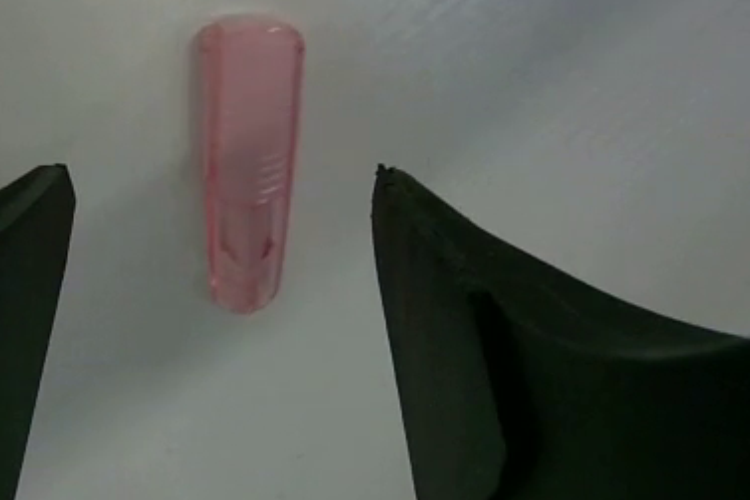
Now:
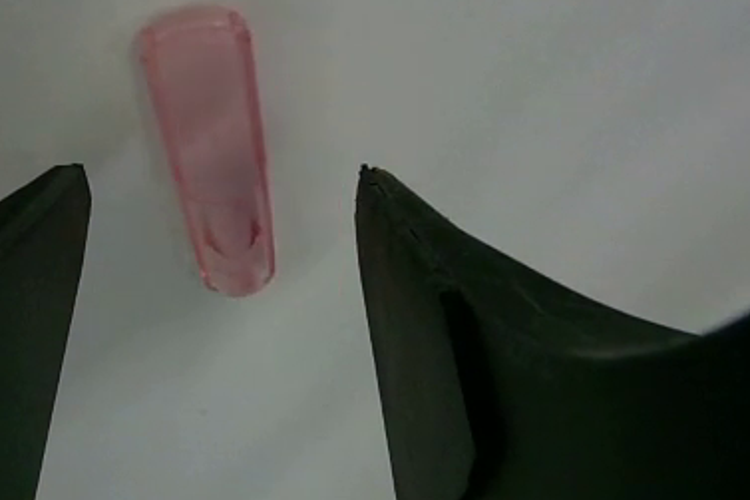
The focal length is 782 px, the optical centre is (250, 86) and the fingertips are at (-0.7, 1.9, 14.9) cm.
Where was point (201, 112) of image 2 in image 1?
[244, 116]
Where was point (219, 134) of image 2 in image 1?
[259, 140]
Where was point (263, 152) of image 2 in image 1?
[293, 163]
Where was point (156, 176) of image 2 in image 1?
[184, 178]
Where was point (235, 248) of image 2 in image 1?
[250, 258]
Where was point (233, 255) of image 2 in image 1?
[247, 266]
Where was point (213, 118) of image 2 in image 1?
[256, 123]
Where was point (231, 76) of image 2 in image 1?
[280, 85]
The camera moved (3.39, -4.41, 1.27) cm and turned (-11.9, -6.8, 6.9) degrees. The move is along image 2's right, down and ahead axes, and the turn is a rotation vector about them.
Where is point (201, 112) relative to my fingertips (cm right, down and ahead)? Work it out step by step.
Match in image 1: (244, 116)
Lens distortion: small
With the camera's turn undone = (244, 116) rotated by (11.9, 6.8, -6.9) degrees = (332, -53)
Shift in y = -53 − 112 = -165 px
Pixels from centre = -53 − 86 = -139 px
Depth = (focal length × move down − pixels from centre × move ahead) ÷ shift = (782 × (-4.41) − (-139) × 1.27) ÷ (-165) = (-3448.62 − (-176.53)) ÷ (-165) = -3272.09 ÷ (-165) = 19.8 cm
Right of the camera = (x − centre x) × depth ÷ focal length = (201 − 250) × 19.8 ÷ 782 = -1.2 cm
Down from the camera = (y − centre y) × depth ÷ focal length = (112 − 86) × 19.8 ÷ 782 = 0.7 cm
Offset = (right, down, depth) − fingertips = (-1.2, 0.7, 19.8) − (-0.7, 1.9, 14.9) = (-0.5, -1.2, 4.9) cm
Between the fingers? no
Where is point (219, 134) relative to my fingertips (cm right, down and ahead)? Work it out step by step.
Match in image 1: (259, 140)
Lens distortion: small
With the camera's turn undone = (259, 140) rotated by (11.9, 6.8, -6.9) degrees = (350, -30)
Shift in y = -30 − 134 = -164 px
Pixels from centre = -30 − 86 = -116 px
Depth = (focal length × move down − pixels from centre × move ahead) ÷ shift = (782 × (-4.41) − (-116) × 1.27) ÷ (-164) = (-3448.62 − (-147.32)) ÷ (-164) = -3301.3 ÷ (-164) = 20.1 cm
Right of the camera = (x − centre x) × depth ÷ focal length = (219 − 250) × 20.1 ÷ 782 = -0.8 cm
Down from the camera = (y − centre y) × depth ÷ focal length = (134 − 86) × 20.1 ÷ 782 = 1.2 cm
Offset = (right, down, depth) − fingertips = (-0.8, 1.2, 20.1) − (-0.7, 1.9, 14.9) = (-0.1, -0.7, 5.2) cm
Between the fingers? no
